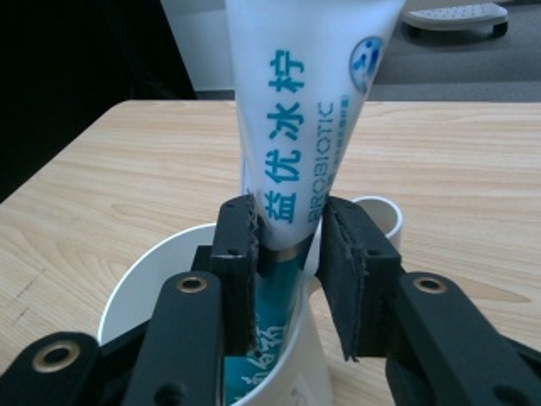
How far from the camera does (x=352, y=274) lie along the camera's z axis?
0.251 feet

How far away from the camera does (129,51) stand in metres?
1.264

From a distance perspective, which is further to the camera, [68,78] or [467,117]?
[68,78]

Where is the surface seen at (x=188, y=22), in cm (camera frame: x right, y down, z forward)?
(-32.5, -71.3, 143.7)

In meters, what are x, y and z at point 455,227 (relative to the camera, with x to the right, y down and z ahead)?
(0.118, 0.016, 0.238)

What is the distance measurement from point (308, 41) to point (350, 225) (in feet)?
0.137

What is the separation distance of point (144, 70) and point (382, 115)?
1216 mm

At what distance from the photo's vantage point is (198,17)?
1416mm

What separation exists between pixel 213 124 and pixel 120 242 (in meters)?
0.170

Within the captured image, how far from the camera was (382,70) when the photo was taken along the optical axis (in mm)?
1560

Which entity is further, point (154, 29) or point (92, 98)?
point (92, 98)

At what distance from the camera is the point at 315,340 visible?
132mm

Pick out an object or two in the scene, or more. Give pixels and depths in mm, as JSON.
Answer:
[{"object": "toothpaste tube", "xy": [296, 127], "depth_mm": 73}]

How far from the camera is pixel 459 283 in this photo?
0.211 meters

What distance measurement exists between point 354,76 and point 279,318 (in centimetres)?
6.3

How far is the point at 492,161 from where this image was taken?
0.270 meters

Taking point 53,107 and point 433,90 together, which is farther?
point 433,90

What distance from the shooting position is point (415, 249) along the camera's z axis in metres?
0.234
